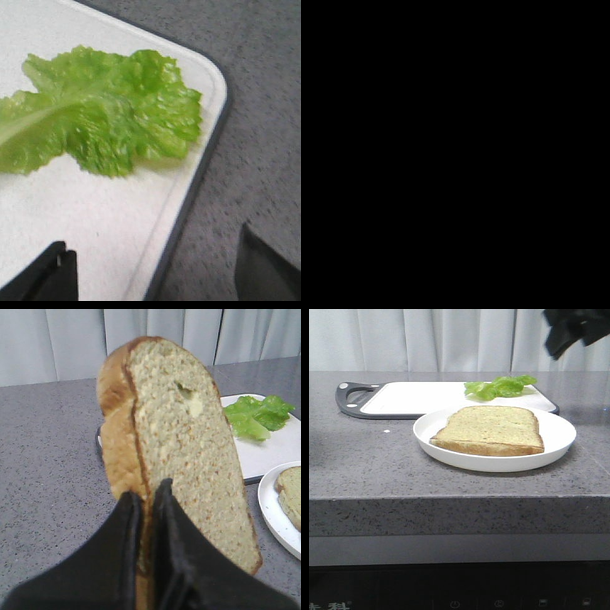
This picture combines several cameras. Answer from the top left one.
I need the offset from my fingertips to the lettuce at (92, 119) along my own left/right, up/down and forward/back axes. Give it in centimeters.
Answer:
left: 4.0 cm, up: 1.7 cm and forward: 13.2 cm
